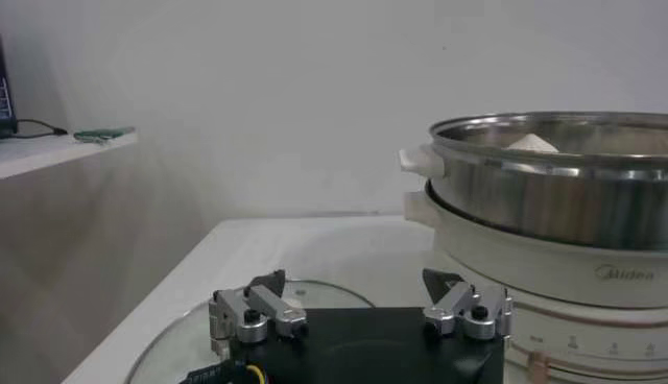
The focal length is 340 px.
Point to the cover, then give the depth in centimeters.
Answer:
(313,292), 47.3 centimeters

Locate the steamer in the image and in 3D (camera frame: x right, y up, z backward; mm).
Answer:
[553,187], at (169, 6, -265)

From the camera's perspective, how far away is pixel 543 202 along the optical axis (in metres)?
0.274

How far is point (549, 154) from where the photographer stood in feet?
0.854

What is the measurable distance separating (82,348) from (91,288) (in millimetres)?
214

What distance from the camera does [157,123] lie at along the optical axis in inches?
28.24

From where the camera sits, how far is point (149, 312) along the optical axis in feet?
1.515

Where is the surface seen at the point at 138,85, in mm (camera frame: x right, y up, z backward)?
(-406, 225, -694)

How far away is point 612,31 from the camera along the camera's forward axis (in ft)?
1.949

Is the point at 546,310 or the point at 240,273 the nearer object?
the point at 546,310

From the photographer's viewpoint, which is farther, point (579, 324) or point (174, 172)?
point (174, 172)

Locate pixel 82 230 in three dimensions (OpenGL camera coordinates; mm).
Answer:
(-612, -84, -816)

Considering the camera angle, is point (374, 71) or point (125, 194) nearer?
point (374, 71)

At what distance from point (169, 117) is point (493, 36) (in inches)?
25.52

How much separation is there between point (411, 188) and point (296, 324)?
591 millimetres

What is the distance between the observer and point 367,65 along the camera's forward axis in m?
0.645

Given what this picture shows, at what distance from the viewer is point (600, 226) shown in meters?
0.259

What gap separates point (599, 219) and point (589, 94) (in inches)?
19.87

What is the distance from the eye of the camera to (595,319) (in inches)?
11.22
